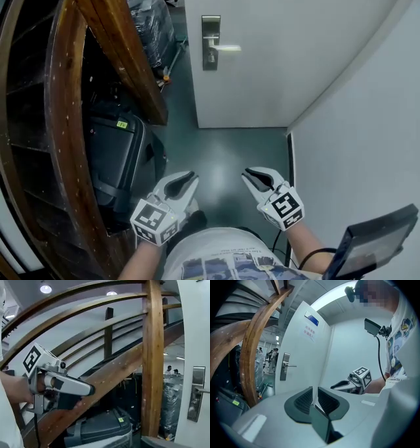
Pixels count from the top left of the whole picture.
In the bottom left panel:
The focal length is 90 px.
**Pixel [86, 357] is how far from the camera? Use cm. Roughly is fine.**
Its depth is about 208 cm.

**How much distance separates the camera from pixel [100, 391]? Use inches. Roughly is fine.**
Roughly 29 in from the viewpoint.

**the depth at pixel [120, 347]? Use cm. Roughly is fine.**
Close to 231 cm.

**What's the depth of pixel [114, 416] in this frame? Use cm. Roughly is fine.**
About 74 cm from the camera.

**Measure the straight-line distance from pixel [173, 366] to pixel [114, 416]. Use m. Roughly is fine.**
Roughly 3.74 m.

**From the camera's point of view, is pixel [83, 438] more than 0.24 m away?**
Yes

